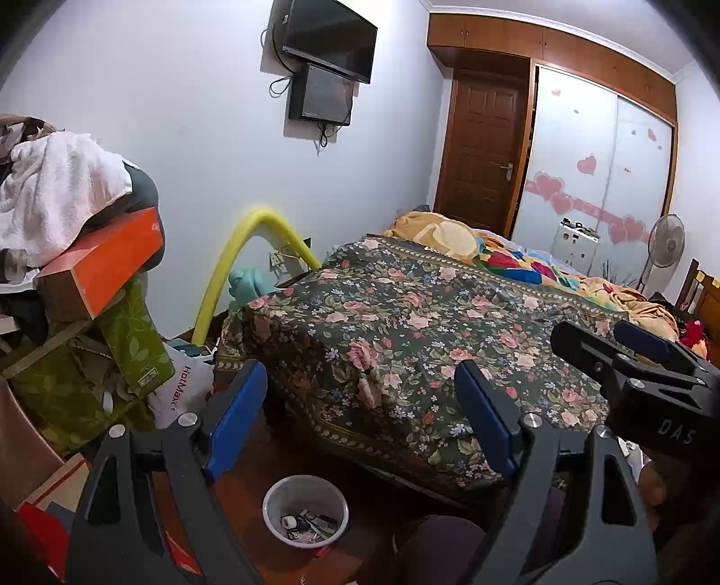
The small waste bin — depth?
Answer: Around 54.9 cm.
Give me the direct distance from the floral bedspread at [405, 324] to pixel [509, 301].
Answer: Roughly 34.9 cm in a straight line.
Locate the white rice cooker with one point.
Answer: There isn't a white rice cooker in this view.
